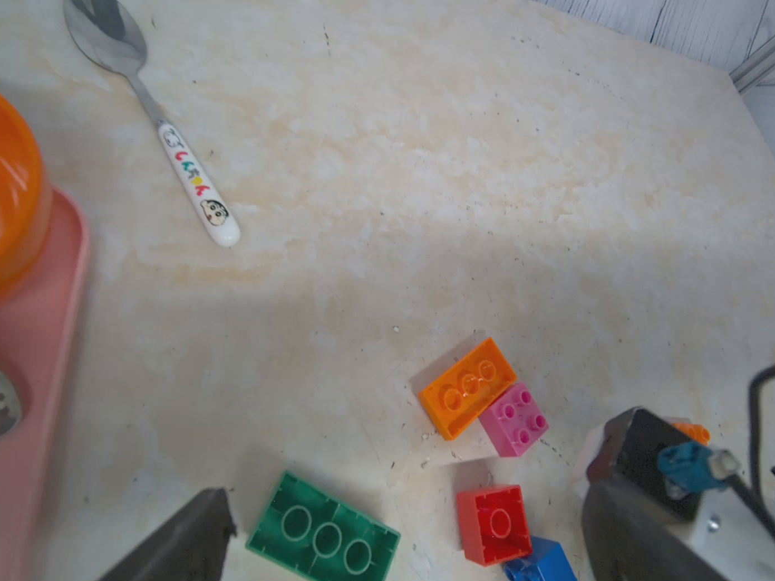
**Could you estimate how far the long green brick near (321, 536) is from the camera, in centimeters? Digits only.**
18

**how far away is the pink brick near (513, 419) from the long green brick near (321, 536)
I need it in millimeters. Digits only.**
124

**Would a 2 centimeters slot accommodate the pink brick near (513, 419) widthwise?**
no

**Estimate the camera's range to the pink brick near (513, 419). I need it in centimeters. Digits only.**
23

